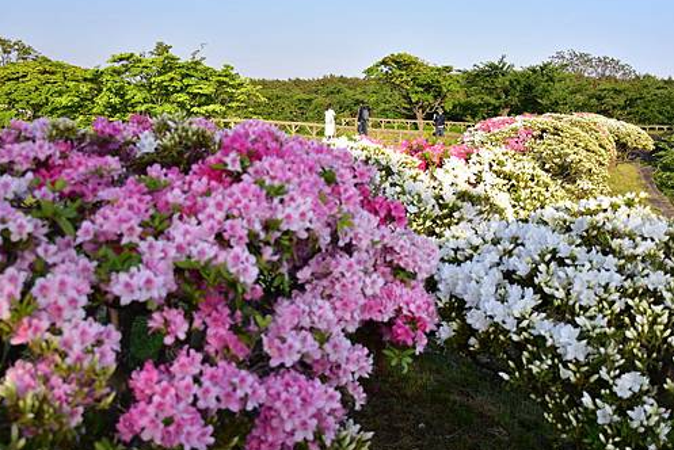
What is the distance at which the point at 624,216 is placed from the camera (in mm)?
3988

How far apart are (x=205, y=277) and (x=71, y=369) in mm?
491

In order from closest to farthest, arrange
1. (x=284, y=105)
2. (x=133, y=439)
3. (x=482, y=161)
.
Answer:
1. (x=133, y=439)
2. (x=482, y=161)
3. (x=284, y=105)

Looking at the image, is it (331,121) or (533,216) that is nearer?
(533,216)

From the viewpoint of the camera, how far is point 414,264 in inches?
115

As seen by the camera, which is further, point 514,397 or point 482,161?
point 482,161

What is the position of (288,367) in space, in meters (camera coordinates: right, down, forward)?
(-0.19, 0.54, 2.35)

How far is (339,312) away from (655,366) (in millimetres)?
1664

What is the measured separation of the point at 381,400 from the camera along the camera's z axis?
445cm

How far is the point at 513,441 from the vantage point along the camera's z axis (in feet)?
13.3

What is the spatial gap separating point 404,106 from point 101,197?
46.1 metres

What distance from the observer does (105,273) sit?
80.7 inches

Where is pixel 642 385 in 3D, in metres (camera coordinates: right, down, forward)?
(1.37, 0.72, 2.72)

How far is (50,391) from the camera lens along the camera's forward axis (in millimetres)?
1913

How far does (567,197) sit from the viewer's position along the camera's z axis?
399 inches

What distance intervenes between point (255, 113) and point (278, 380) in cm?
4691

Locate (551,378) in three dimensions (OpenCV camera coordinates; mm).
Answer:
(1035, 743, 2945)

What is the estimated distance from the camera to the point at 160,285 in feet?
6.65

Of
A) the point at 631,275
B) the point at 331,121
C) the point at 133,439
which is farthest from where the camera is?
the point at 331,121

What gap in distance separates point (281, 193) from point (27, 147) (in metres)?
1.07

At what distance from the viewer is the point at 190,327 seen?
2327 millimetres

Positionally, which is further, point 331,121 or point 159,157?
point 331,121

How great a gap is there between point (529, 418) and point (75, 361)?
347 cm
